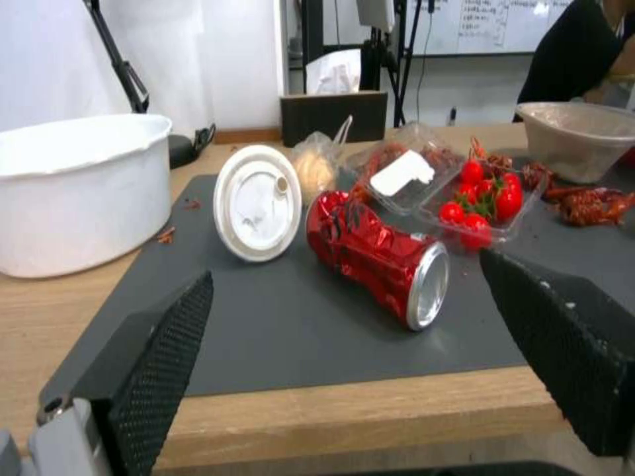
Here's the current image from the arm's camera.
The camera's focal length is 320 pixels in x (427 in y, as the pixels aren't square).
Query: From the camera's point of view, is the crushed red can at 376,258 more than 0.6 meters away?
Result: No.
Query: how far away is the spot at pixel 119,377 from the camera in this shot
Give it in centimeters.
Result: Roughly 7.3 centimeters.
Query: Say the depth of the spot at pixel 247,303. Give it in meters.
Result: Roughly 0.295 meters.
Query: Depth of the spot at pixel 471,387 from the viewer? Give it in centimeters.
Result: Roughly 21.6 centimeters.
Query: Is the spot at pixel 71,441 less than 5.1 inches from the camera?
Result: Yes.
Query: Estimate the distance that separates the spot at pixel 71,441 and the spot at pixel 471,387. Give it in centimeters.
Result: Roughly 22.0 centimeters.
